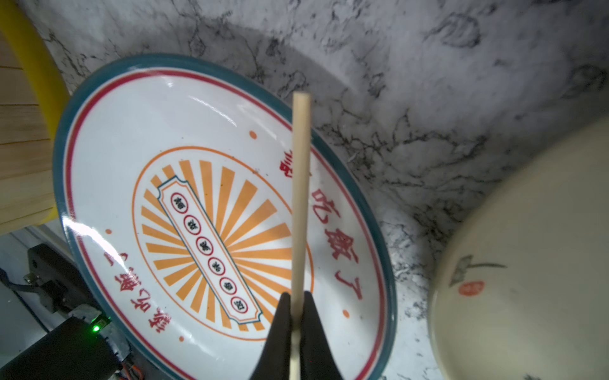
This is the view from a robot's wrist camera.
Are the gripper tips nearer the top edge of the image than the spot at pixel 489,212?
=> no
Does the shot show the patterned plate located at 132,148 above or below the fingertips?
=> above
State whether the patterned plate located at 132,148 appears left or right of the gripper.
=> left
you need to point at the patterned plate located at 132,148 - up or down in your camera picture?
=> up
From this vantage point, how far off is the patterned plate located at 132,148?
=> roughly 11.5 cm
